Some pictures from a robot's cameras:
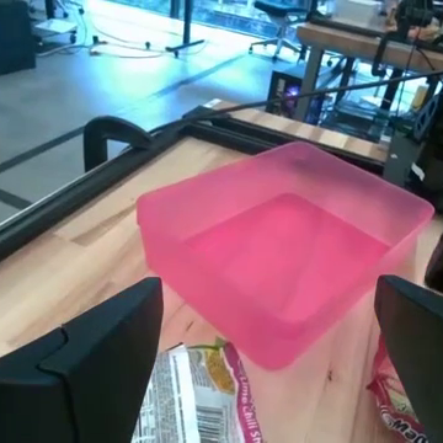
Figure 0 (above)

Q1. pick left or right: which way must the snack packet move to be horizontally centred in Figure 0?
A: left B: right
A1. A

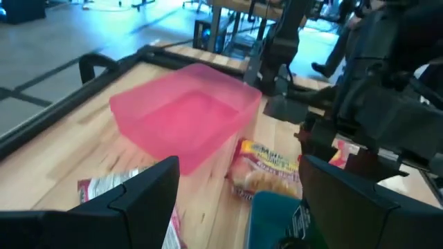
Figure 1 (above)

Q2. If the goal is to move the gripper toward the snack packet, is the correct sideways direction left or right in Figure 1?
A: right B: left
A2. B

